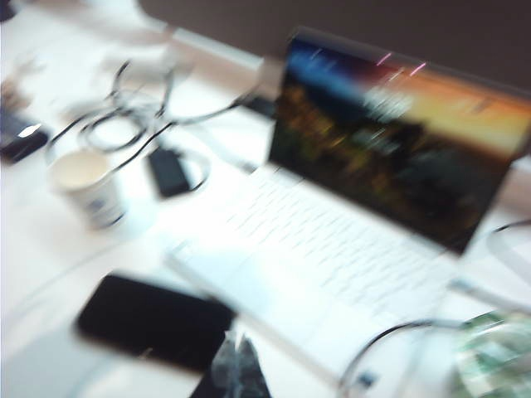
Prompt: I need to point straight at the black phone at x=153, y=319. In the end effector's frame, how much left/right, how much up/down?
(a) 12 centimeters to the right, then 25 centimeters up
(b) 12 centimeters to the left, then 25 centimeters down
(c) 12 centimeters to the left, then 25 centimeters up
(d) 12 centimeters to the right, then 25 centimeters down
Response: b

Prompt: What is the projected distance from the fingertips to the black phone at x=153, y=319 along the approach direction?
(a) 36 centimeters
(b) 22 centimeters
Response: b

